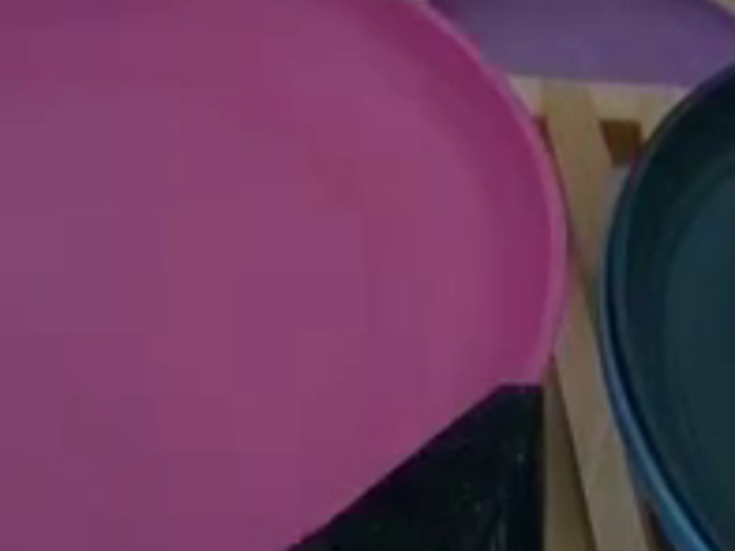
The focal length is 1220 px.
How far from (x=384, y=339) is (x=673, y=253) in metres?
0.066

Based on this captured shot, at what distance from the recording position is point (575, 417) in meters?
0.260

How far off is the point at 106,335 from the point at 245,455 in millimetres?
38

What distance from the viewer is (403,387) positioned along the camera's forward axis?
0.723 feet

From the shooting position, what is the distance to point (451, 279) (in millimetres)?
229

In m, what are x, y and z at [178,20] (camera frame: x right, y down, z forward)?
(-0.040, -0.055, 0.274)

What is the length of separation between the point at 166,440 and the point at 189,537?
0.068ft

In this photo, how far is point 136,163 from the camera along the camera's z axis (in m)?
0.262

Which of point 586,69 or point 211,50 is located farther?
point 586,69

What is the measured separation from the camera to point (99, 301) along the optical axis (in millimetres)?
243

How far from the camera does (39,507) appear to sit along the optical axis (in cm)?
21.6

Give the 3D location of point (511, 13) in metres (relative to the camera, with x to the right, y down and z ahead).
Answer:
(0.076, -0.137, 0.632)

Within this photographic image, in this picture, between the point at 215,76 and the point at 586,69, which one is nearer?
the point at 215,76

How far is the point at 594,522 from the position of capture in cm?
24.4

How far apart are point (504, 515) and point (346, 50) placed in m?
0.191

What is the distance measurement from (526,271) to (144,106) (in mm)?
97

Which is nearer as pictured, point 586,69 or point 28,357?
point 28,357

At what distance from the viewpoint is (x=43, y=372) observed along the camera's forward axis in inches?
9.20

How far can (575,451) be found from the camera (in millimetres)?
255

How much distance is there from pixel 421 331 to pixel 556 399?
2.00 inches

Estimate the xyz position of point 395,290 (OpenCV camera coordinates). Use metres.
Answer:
(0.006, 0.003, 0.235)
